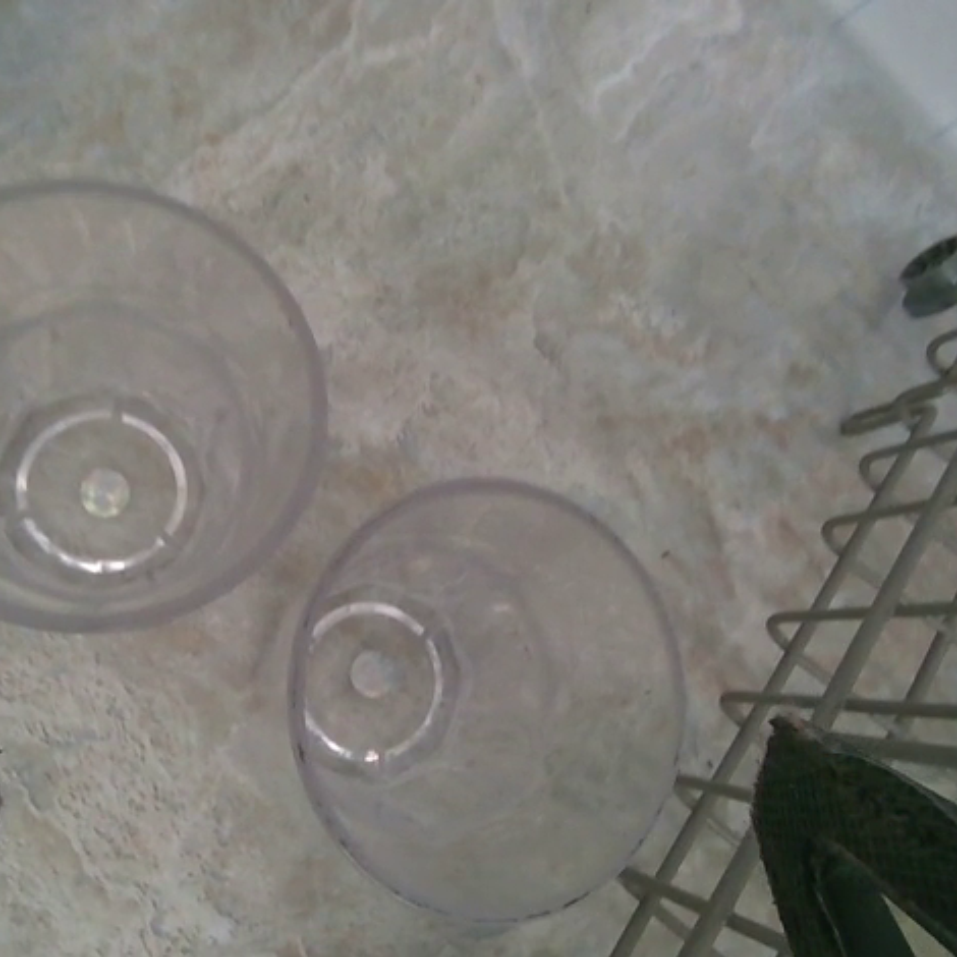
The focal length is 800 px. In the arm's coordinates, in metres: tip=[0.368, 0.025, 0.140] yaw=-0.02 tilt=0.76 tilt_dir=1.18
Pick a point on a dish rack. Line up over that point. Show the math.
Dish rack: at (901, 660)
Spot straight below the gripper: (215, 710)
Offset right in the image ≈ 0.256 m
Offset up in the image ≈ 0.013 m
Image right, in the arm's axes = (cos(yaw), sin(yaw)) = (cos(-0.02), sin(-0.02)) = (1.000, -0.020)
Image up, in the arm's axes = (-sin(yaw), cos(yaw)) = (0.020, 1.000)
Move = offset right × image right + offset up × image up = 0.256 × (1.000, -0.020) + 0.013 × (0.020, 1.000) = (0.256, 0.008) m
Goal = tip + move = (0.368, 0.025) + (0.256, 0.008) = (0.624, 0.033) m
Distance to move = √(0.256² + 0.008²) = 0.256 m
Lined up before moving (within 0.02 m)? 0.256 ≥ 0.02, so no
